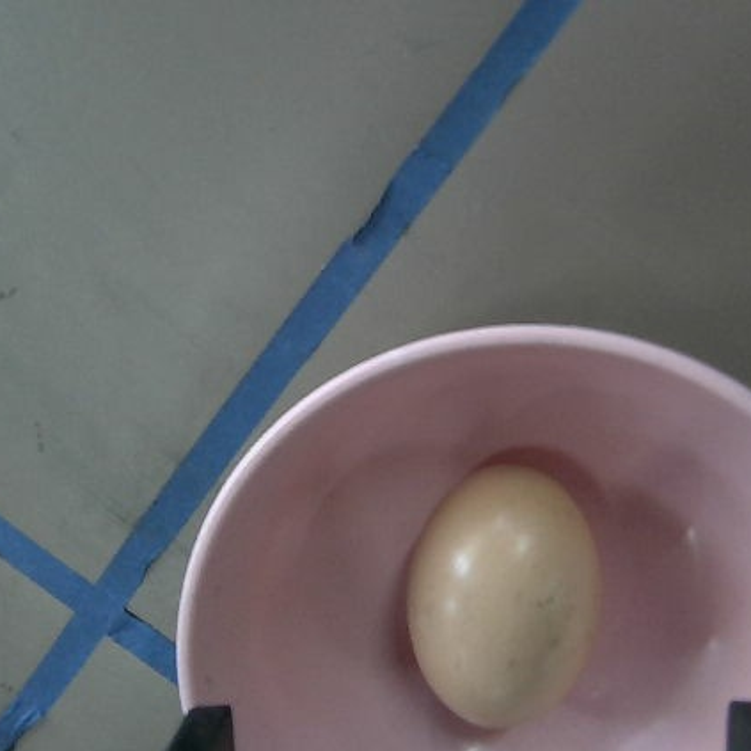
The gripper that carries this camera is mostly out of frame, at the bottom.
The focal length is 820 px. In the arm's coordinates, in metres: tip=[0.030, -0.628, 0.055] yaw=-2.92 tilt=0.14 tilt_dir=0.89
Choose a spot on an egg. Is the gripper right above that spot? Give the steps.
Egg: at (503, 584)
Going straight down, the gripper lands at: (478, 662)
Offset right in the picture ≈ 0.006 m
Offset up in the picture ≈ 0.016 m
Picture right, in the arm's axes = (cos(yaw), sin(yaw)) = (cos(-2.92), sin(-2.92)) = (-0.976, -0.220)
Picture up, in the arm's axes = (-sin(yaw), cos(yaw)) = (0.220, -0.976)
Move = offset right × picture right + offset up × picture up = 0.006 × (-0.976, -0.220) + 0.016 × (0.220, -0.976) = (-0.002, -0.017) m
Goal = tip + move = (0.030, -0.628) + (-0.002, -0.017) = (0.028, -0.645) m
Distance to move = √((-0.002)² + (-0.017)²) = 0.017 m
Lined up (within 0.02 m)? 0.017 < 0.02, so yes
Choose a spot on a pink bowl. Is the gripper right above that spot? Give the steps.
Pink bowl: at (748, 581)
Going straight down, the gripper lands at: (478, 662)
Offset right in the picture ≈ 0.058 m
Offset up in the picture ≈ 0.021 m
Picture right, in the arm's axes = (cos(yaw), sin(yaw)) = (cos(-2.92), sin(-2.92)) = (-0.976, -0.220)
Picture up, in the arm's axes = (-sin(yaw), cos(yaw)) = (0.220, -0.976)
Move = offset right × picture right + offset up × picture up = 0.058 × (-0.976, -0.220) + 0.021 × (0.220, -0.976) = (-0.052, -0.033) m
Goal = tip + move = (0.030, -0.628) + (-0.052, -0.033) = (-0.022, -0.661) m
Distance to move = √((-0.052)² + (-0.033)²) = 0.062 m
Lined up (within 0.02 m)? 0.062 ≥ 0.02, so no
